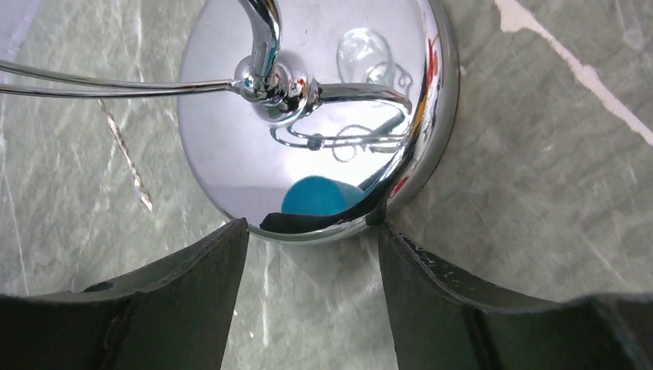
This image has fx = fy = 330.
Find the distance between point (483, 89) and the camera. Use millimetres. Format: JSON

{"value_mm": 133}

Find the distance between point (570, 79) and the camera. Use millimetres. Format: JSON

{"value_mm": 120}

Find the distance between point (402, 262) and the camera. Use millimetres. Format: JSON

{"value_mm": 105}

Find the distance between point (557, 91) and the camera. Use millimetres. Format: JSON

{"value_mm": 122}

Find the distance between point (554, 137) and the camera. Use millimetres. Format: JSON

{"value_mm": 123}

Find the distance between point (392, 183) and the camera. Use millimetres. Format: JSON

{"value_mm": 133}

